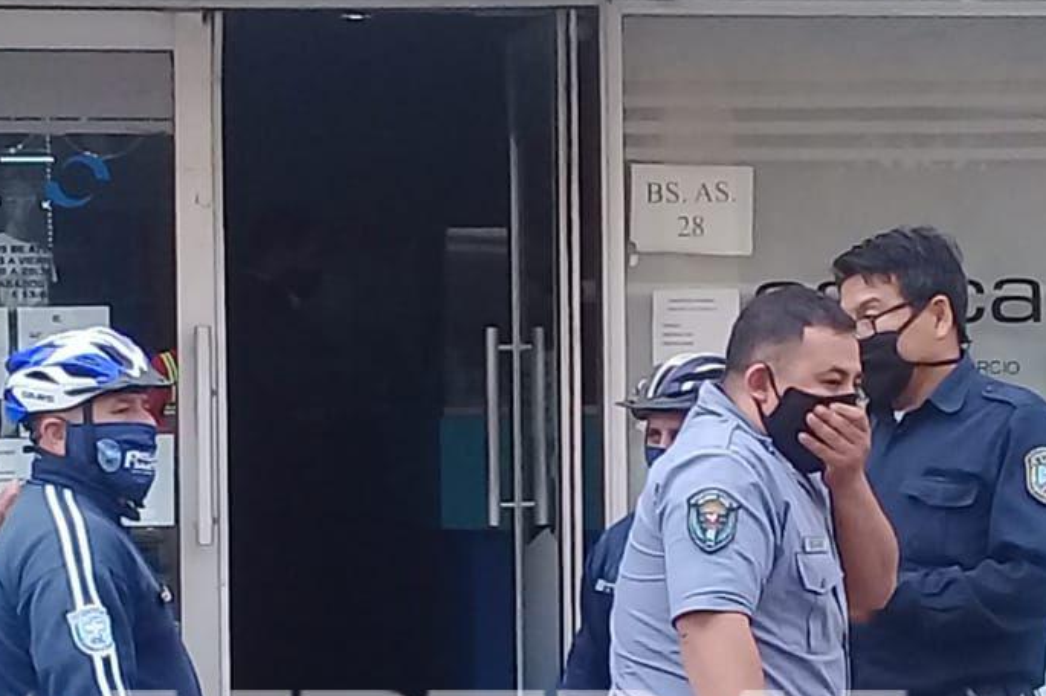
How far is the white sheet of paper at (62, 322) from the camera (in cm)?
724.2
